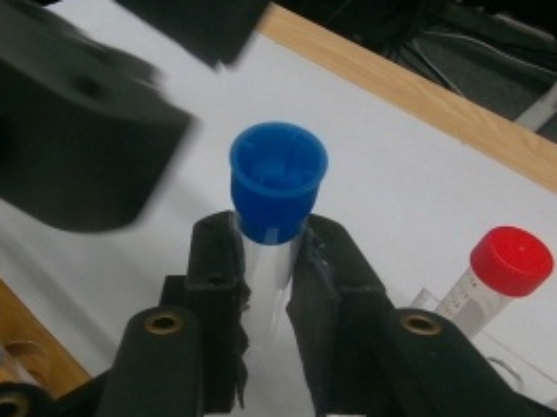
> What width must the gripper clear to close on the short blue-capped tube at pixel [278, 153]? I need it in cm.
1.2 cm.
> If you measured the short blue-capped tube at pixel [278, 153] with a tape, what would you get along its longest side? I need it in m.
0.019 m.
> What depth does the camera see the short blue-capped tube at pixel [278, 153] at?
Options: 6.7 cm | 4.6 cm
6.7 cm
